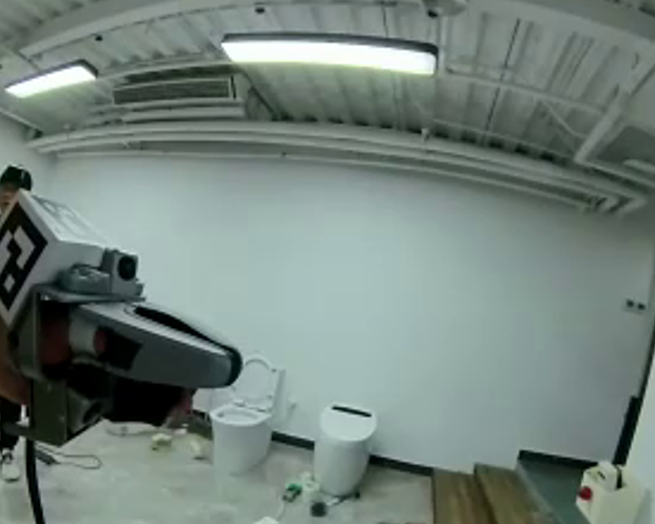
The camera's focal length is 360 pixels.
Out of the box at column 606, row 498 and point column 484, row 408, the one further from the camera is point column 484, row 408.
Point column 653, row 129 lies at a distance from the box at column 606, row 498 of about 219 cm.
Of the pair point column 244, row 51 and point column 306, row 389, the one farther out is point column 306, row 389.
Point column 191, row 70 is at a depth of 280 cm.
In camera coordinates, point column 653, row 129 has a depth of 159 cm.
